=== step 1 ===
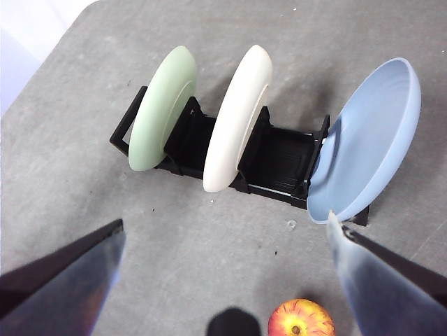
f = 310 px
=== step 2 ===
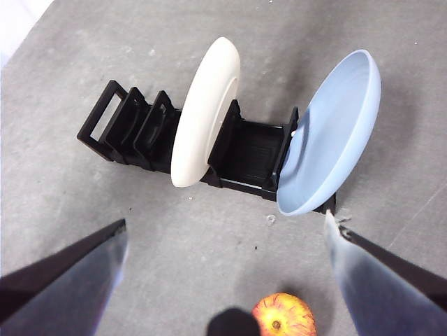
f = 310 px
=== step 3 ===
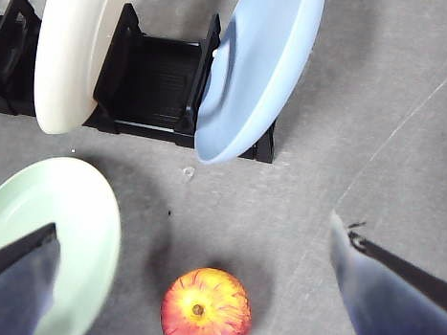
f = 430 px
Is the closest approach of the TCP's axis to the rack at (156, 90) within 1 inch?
No.
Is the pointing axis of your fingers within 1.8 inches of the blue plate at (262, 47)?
No.
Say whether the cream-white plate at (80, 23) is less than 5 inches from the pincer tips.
No.
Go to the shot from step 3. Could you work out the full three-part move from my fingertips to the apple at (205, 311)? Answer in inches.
right: 0.3, down: 6.2, forward: 5.7
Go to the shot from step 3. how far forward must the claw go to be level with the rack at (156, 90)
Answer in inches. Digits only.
13.4
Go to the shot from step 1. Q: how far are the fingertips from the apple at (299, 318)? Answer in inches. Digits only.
9.6
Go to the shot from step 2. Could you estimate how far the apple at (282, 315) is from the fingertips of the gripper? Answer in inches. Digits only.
9.2
